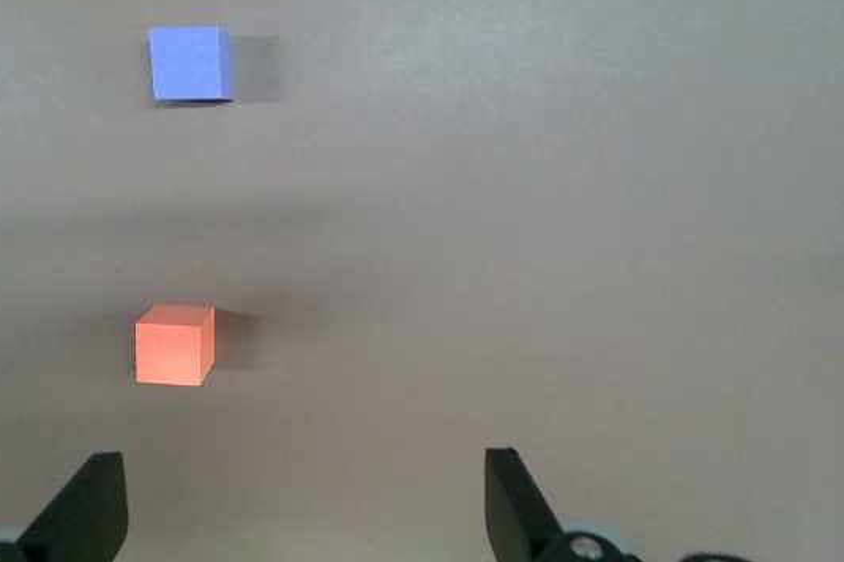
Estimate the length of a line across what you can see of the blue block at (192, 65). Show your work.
Real span ≈ 6.0 cm
Opposite edges: (192, 27), (192, 100)
Apparent span = 100 − 27 = 73 px
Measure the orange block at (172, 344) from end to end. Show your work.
Real span ≈ 7.3 cm
Opposite edges: (135, 344), (213, 346)
Apparent span = √((213 − 135)² + (346 − 344)²) = 78 px
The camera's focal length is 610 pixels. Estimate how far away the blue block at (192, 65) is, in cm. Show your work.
Distance from the camera = focal length × real span / apparent span = 610 × 6.0 / 73 = 50.1 cm
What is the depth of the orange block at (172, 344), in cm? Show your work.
Distance from the camera = focal length × real span / apparent span = 610 × 7.3 / 78 = 57.1 cm
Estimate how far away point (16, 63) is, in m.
0.58
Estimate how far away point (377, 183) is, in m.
0.60
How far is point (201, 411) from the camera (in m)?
0.66
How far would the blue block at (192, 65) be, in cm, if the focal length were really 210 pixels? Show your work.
Distance from the camera = focal length × real span / apparent span = 210 × 6.0 / 73 = 17.3 cm
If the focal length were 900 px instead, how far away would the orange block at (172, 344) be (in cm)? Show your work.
Distance from the camera = focal length × real span / apparent span = 900 × 7.3 / 78 = 84.2 cm
